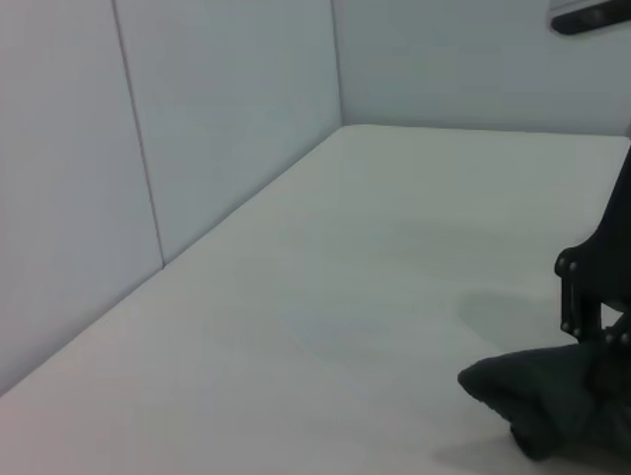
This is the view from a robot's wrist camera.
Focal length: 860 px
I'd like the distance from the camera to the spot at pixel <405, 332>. Roughly 60.0 centimetres from the viewpoint.
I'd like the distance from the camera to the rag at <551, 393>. Roughly 43.9 centimetres from the viewpoint.
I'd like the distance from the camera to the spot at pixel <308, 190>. Roughly 84.9 centimetres from the viewpoint.
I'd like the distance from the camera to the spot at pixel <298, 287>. Roughly 67.3 centimetres from the viewpoint.
